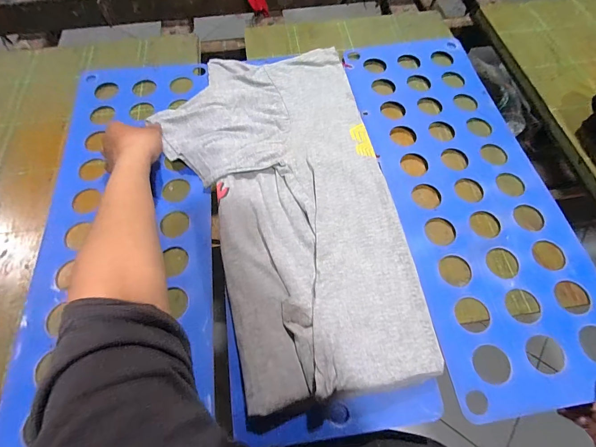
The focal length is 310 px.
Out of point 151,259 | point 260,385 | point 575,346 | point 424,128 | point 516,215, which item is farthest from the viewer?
point 424,128

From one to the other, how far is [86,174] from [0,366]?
0.257 metres

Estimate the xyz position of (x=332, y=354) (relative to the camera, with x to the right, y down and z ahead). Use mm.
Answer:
(35, 132, 311)

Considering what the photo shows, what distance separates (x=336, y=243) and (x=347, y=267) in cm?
3.3

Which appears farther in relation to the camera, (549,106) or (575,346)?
(549,106)

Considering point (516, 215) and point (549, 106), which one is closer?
point (516, 215)

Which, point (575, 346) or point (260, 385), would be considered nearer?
point (260, 385)

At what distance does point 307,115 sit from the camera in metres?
0.472

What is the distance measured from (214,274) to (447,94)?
0.468 m

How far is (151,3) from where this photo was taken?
60.3cm

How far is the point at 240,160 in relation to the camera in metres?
0.424

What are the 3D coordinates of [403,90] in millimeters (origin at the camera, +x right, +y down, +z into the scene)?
(177, -223, 517)

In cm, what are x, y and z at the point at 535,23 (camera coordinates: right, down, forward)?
(46.3, -39.1, 60.1)

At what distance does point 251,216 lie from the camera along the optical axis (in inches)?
15.45

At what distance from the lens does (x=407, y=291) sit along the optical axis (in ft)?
1.167

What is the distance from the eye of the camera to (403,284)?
0.360m

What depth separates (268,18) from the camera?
0.635 meters

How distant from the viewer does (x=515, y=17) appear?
2.011ft

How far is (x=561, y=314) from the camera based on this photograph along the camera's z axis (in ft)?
1.179

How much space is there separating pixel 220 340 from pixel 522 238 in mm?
398

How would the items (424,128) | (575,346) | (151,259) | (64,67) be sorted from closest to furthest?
(151,259) → (575,346) → (424,128) → (64,67)

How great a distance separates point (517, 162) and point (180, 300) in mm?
506

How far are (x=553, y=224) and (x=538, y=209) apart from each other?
26mm
